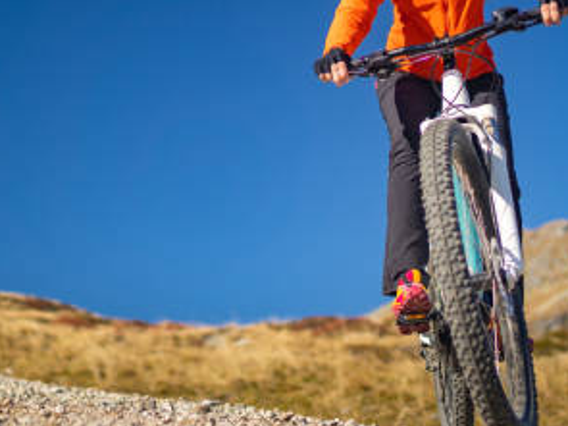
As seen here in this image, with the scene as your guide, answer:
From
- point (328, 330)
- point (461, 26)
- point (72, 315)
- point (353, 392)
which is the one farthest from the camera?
point (72, 315)

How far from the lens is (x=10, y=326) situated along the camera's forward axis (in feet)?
69.7

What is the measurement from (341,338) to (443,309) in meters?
16.4

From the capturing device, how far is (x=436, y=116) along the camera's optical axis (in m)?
5.31

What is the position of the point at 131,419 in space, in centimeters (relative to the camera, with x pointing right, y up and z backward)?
(-99, -133, -417)

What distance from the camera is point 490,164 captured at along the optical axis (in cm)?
508

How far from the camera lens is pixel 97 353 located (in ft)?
52.9

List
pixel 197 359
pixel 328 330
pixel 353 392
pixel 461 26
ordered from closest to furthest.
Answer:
pixel 461 26 < pixel 353 392 < pixel 197 359 < pixel 328 330

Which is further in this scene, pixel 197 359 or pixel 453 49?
pixel 197 359

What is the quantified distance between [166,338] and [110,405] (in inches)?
708

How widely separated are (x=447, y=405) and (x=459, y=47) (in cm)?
294

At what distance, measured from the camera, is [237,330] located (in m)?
25.8

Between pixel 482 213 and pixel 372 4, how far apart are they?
185 cm

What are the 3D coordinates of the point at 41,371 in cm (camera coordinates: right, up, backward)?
(-558, -363, -1454)

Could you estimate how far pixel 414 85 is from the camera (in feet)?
17.7

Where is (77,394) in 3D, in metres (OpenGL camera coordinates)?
(-2.22, -1.95, -6.87)

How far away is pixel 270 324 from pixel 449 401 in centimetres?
2241

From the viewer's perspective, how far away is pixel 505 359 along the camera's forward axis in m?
5.11

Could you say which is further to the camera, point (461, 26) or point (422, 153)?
point (461, 26)

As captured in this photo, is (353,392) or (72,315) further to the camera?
(72,315)

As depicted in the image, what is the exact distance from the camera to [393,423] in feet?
33.4

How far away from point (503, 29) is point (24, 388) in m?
6.30

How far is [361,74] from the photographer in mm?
5003
